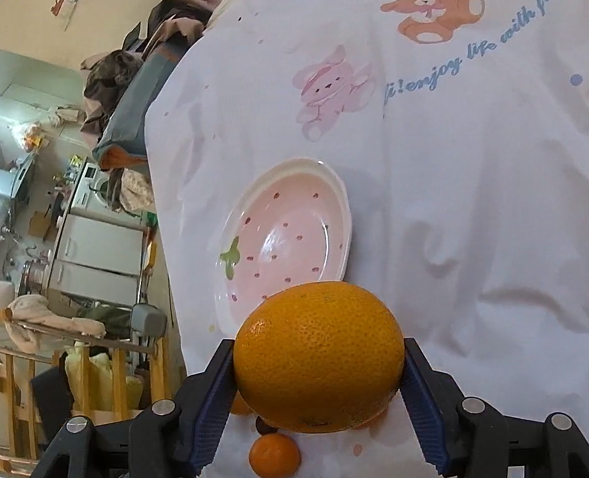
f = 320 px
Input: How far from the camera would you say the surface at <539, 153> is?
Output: 14.8 centimetres.
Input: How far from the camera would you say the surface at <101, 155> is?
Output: 50.3 centimetres.
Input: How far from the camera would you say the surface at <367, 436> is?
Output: 18.7 centimetres.
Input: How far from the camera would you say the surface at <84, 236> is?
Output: 221.8 centimetres.
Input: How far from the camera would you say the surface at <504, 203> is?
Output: 16.3 centimetres.
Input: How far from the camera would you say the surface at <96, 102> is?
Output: 80.4 centimetres.
